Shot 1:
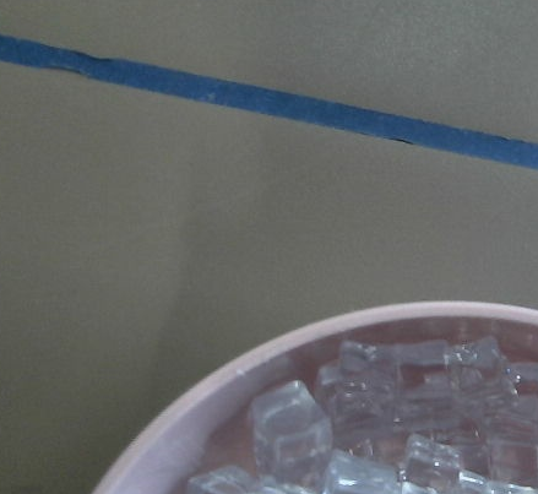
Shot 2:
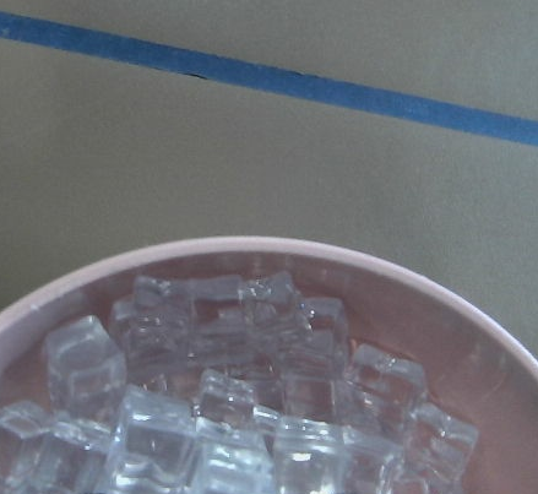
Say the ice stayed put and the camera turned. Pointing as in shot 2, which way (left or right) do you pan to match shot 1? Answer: left
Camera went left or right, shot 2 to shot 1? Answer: left
